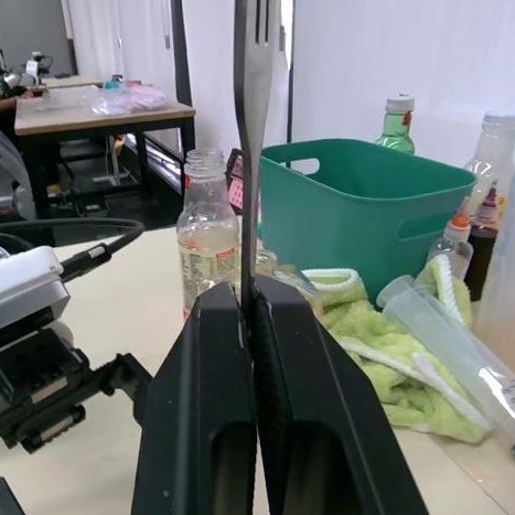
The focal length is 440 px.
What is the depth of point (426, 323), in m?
0.382
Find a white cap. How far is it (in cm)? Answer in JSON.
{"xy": [401, 104], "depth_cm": 63.7}
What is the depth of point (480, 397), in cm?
33.4
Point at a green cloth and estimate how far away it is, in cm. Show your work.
Location: (377, 342)
Opposite edges: (311, 270), (454, 438)
Apparent size = sqrt((454 - 311)^2 + (438 - 270)^2) = 221 px
Actual size ≈ 20.2 cm
Depth = focal length * actual size / apparent size = 440 * 20.2 / 221 = 40.2 cm
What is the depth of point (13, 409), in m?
0.200
